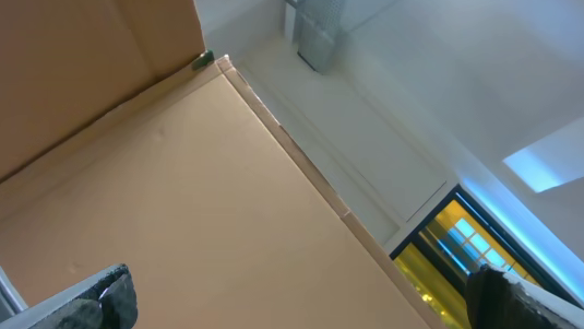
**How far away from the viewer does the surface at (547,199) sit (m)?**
2.13m

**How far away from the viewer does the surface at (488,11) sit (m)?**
1.82m

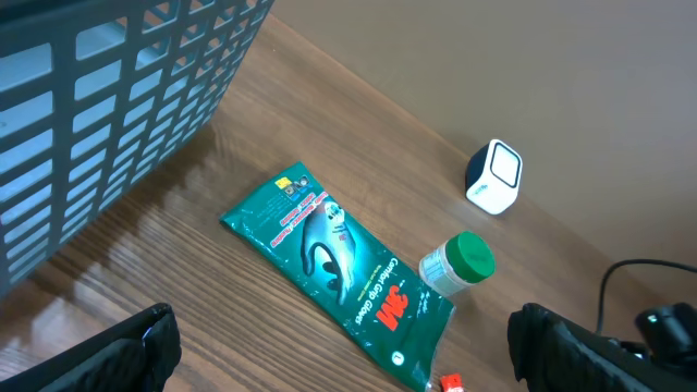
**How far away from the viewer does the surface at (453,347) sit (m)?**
0.46m

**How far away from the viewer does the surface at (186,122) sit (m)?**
0.36m

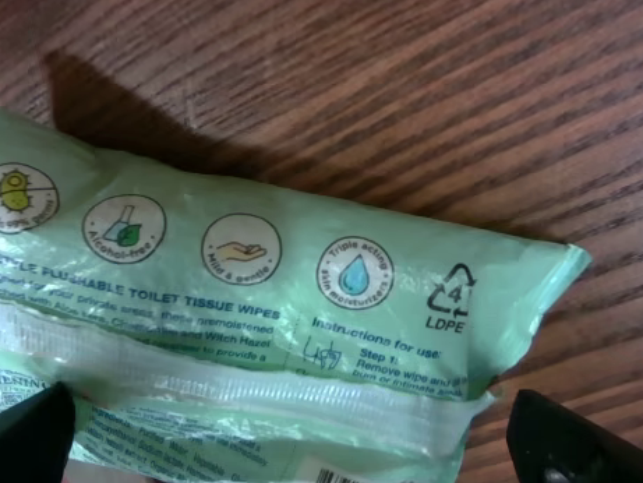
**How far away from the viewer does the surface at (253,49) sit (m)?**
0.08m

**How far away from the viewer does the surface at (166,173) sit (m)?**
0.08m

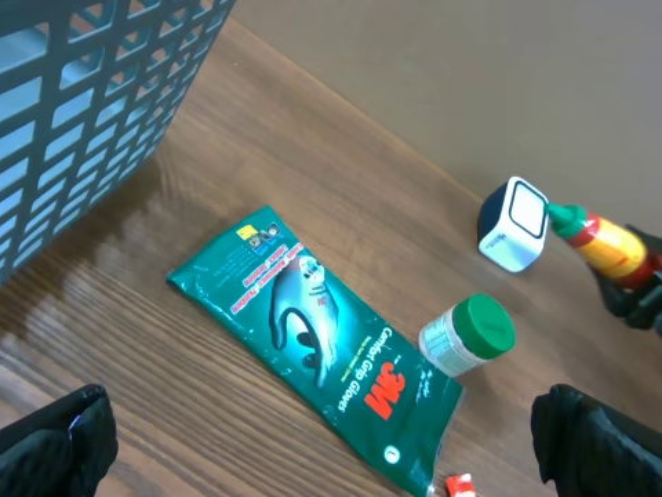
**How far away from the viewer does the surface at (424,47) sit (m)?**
0.66m

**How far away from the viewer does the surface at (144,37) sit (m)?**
0.25m

